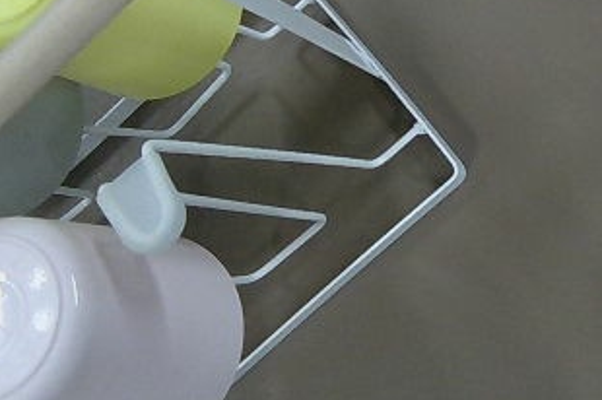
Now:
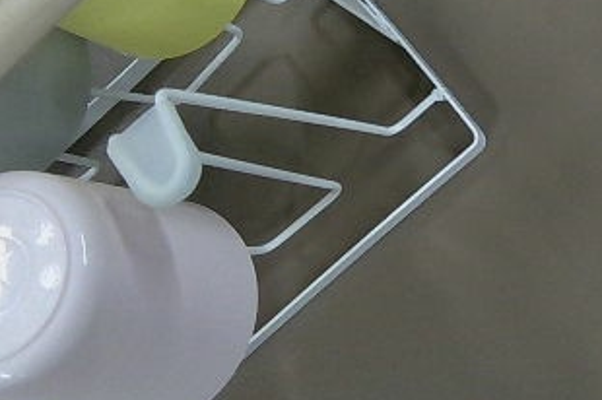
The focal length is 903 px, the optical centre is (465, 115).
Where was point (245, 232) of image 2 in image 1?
[231, 262]
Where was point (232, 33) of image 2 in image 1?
[220, 70]
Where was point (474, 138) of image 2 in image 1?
[455, 171]
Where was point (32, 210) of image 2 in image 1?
[25, 256]
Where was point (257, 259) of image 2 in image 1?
[243, 289]
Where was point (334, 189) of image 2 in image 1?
[319, 220]
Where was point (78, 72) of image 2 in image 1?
[71, 113]
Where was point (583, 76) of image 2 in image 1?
[559, 110]
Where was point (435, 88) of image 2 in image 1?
[417, 122]
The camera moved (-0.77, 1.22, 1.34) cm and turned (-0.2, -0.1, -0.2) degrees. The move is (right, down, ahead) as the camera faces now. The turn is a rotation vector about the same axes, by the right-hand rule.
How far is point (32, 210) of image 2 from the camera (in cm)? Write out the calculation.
Match in image 1: (25, 256)
Lens distortion: small
Corrected for the turn = (25, 256) rotated by (0.2, 0.1, 0.2) degrees = (27, 251)
Parallax in y = 251 - 210 = 41 px
Pixels from centre = 251 - 115 = 136 px
Depth = (focal length × move down - pixels from centre × move ahead) / parallax = (903 × 1.22 - 136 × 1.34) / 41 = (1101.66 - 182.24) / 41 = 919.42 / 41 = 22.4 cm
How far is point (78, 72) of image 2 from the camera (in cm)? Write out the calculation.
Match in image 1: (71, 113)
Lens distortion: small
Corrected for the turn = (71, 113) rotated by (0.2, 0.1, 0.2) degrees = (73, 108)
Parallax in y = 108 - 72 = 36 px
Pixels from centre = 108 - 115 = -7 px
Depth = (focal length × move down - pixels from centre × move ahead) / parallax = (903 × 1.22 - (-7) × 1.34) / 36 = (1101.66 - (-9.38)) / 36 = 1111.04 / 36 = 30.9 cm
